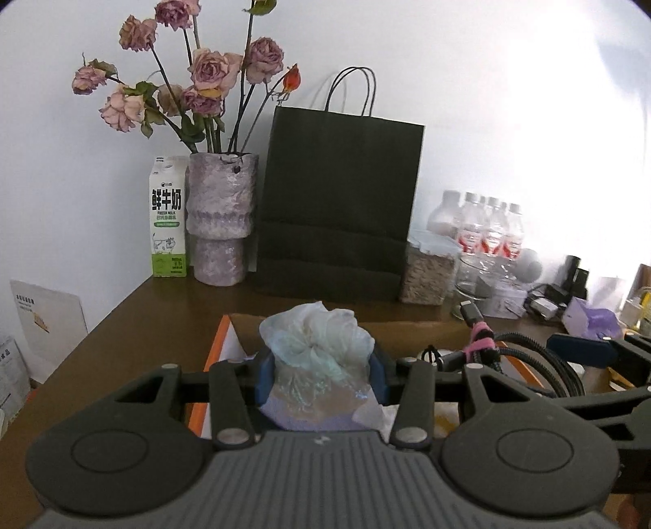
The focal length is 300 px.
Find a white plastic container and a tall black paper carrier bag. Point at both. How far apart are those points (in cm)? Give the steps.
White plastic container: at (432, 256), depth ≈ 52.5 cm
Tall black paper carrier bag: at (340, 180), depth ≈ 48.0 cm
Offset in the image plane ≈ 20.8 cm
Depth offset = 52.5 - 48.0 = 4.5 cm
Straight-line distance = sqrt(offset in the image plane^2 + depth offset^2) = sqrt(20.8^2 + 4.5^2) = 21.3 cm
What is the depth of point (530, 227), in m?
0.616
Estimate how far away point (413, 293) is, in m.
0.557
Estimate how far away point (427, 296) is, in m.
0.561
